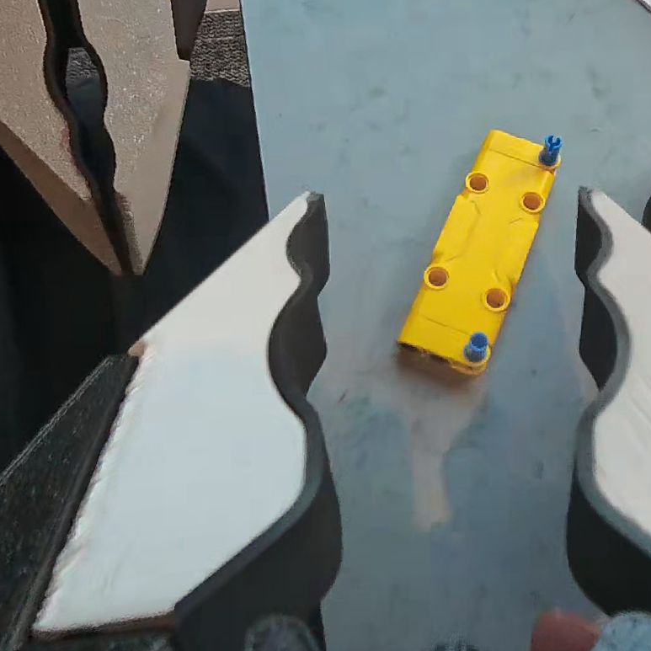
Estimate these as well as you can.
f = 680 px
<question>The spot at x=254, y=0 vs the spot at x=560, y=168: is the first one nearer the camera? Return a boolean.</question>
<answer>false</answer>
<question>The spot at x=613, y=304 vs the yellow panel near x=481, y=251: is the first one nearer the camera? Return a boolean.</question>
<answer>true</answer>
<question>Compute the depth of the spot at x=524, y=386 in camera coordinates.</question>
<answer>169 millimetres</answer>
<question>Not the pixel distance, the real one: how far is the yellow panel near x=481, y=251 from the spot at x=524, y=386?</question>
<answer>37 millimetres</answer>
